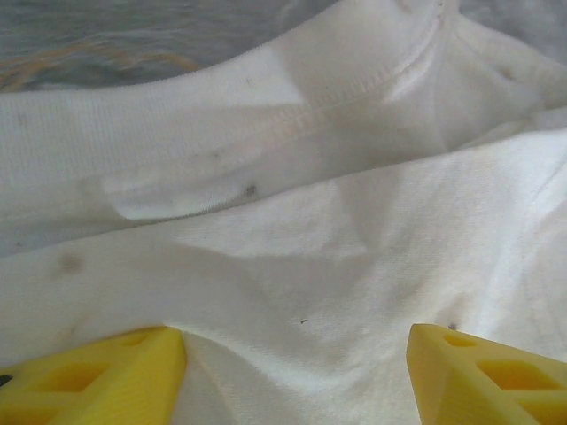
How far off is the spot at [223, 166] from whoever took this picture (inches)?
The depth is 3.8 in.
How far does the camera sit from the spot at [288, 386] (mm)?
Looks like 96 mm.
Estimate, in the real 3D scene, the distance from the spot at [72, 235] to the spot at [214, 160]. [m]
I get 0.039 m.
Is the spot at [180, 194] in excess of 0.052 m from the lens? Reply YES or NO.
YES
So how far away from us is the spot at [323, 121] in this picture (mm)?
Approximately 108 mm.
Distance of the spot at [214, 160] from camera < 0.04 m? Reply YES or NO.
NO
